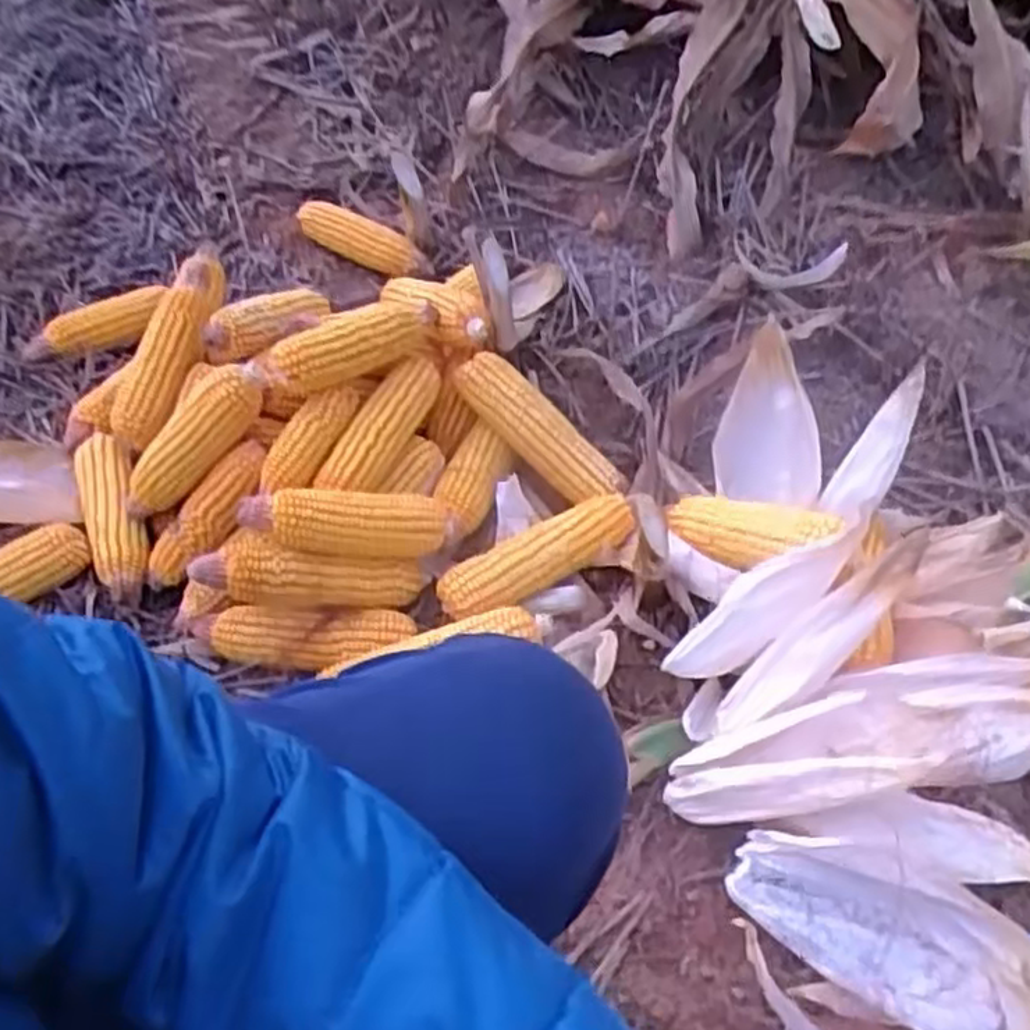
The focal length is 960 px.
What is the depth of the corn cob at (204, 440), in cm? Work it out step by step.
Endpoints: (255, 374), (127, 509)
Actual span ≈ 17.5 cm
Apparent span = √((255 - 127)² + (509 - 374)²) = 186 px
Depth = focal length × actual span / apparent span = 960 × 17.5 / 186 = 90.3 cm
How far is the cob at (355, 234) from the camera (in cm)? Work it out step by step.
Endpoints: (297, 211), (429, 271)
Actual span ≈ 19.1 cm
Apparent span = √((429 - 297)² + (271 - 211)²) = 145 px
Depth = focal length × actual span / apparent span = 960 × 19.1 / 145 = 126.5 cm
